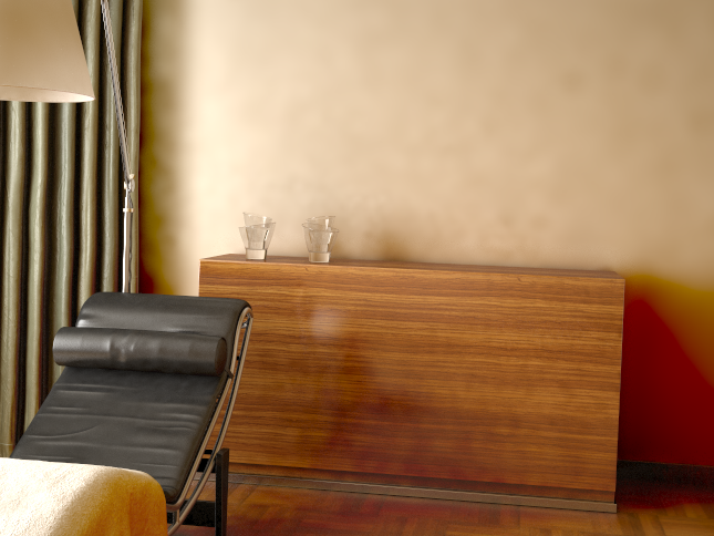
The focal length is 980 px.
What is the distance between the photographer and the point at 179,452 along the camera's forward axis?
298cm

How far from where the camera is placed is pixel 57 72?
7.93 ft

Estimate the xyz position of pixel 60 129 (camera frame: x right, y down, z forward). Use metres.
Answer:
(-1.22, -0.57, 4.04)

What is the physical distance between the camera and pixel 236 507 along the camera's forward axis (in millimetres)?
3696

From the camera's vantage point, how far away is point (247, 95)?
4.32 metres

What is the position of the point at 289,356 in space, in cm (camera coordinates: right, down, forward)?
(-27, 35, 392)

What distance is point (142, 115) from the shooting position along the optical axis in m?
4.41

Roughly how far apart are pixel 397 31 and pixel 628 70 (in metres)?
0.99

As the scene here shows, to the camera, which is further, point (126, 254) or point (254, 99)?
point (254, 99)

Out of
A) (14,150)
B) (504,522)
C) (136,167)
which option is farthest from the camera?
(136,167)

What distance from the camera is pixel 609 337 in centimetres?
370

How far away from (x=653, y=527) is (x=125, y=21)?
294 centimetres

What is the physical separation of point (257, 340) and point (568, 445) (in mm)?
1283

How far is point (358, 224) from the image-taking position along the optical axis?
169 inches

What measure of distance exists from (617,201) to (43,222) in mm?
2373

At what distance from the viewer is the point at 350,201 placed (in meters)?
4.28

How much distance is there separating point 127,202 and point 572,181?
6.00ft

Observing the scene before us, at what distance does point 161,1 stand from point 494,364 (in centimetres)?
218

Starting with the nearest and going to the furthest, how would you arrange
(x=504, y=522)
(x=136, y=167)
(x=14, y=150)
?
(x=504, y=522) → (x=14, y=150) → (x=136, y=167)

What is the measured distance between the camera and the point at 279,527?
3.49 metres

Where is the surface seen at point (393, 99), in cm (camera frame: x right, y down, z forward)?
(16, -73, 421)

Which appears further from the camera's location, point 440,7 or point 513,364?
point 440,7

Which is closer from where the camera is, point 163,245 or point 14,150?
point 14,150
